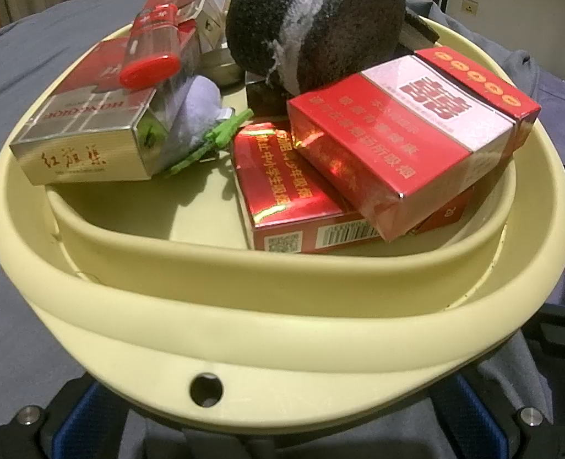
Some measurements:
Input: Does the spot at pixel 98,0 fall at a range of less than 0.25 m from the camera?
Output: No.
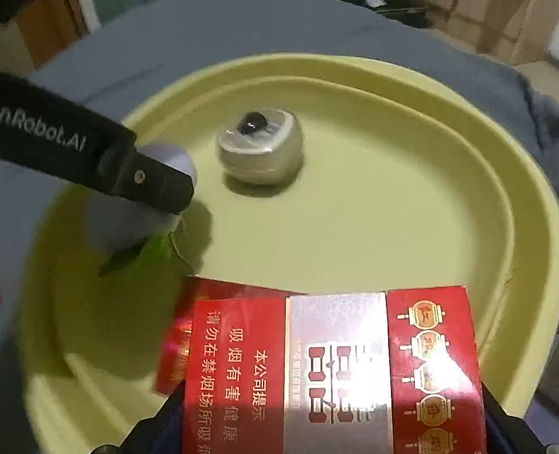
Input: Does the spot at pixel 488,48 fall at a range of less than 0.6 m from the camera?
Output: No.
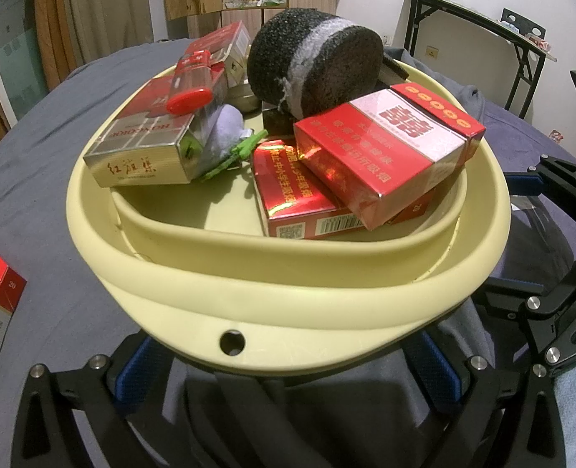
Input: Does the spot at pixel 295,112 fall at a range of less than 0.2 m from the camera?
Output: Yes.
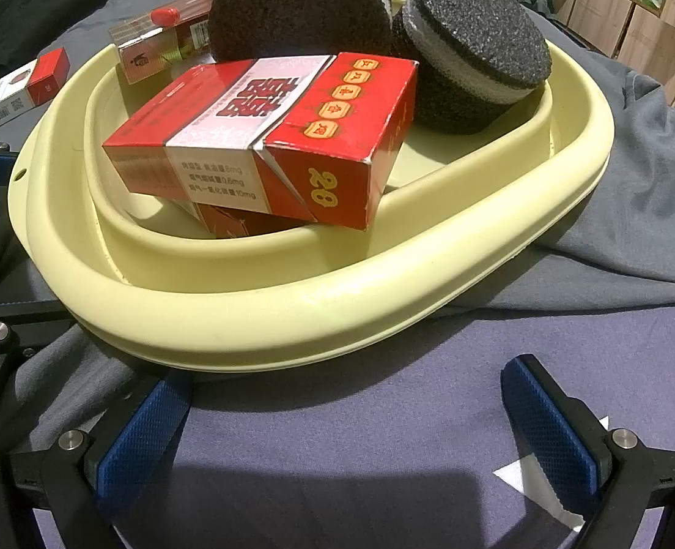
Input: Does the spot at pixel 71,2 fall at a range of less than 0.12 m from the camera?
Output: No.
